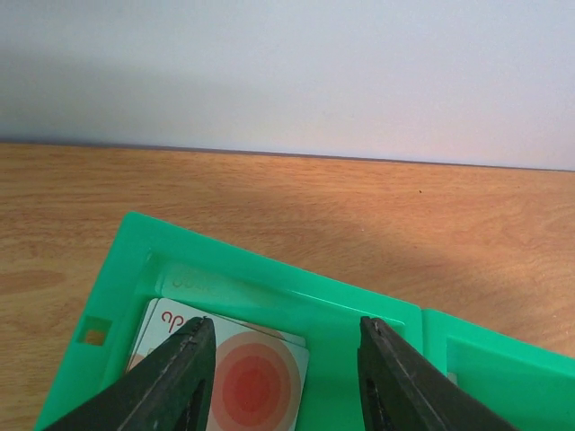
Project the fingertip-to-green plastic bin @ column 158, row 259 vector onto the approach axis: how long is it, in inches? A rough figure will do. Answer in a sentence.
In the pointing direction, the distance still to close between the jaws and the green plastic bin is 1 in.
Does the end effector need a leftward or rightward shift to align with the green plastic bin? Answer in a sentence.
Relative to my fingers, the green plastic bin is on my left.
